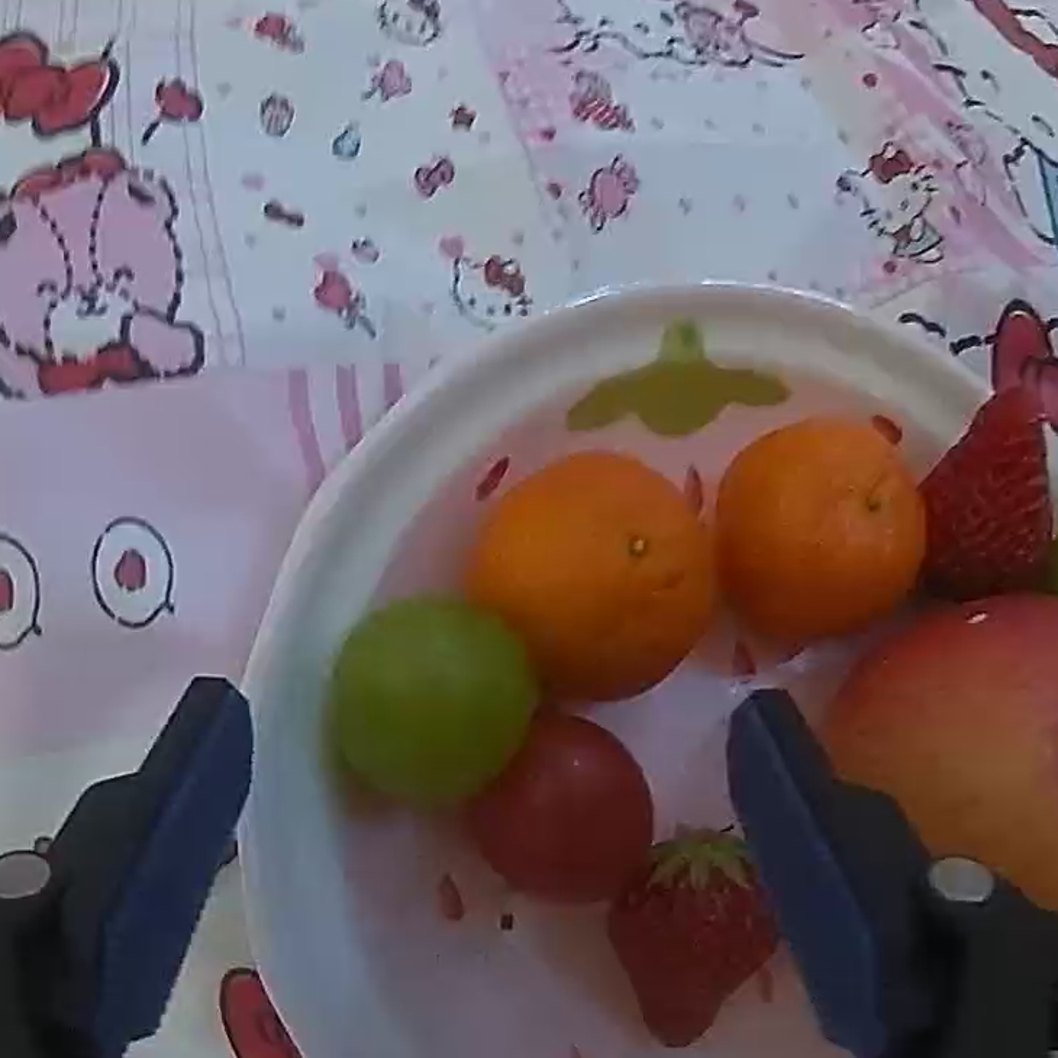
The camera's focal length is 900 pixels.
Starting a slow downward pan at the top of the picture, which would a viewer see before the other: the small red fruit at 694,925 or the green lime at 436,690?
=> The green lime
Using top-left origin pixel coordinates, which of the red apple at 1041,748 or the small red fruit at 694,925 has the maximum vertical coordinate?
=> The small red fruit
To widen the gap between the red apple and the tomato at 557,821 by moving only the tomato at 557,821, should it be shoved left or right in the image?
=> Left
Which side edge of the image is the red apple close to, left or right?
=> Right
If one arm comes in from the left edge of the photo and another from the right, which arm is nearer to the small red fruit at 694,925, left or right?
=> Right
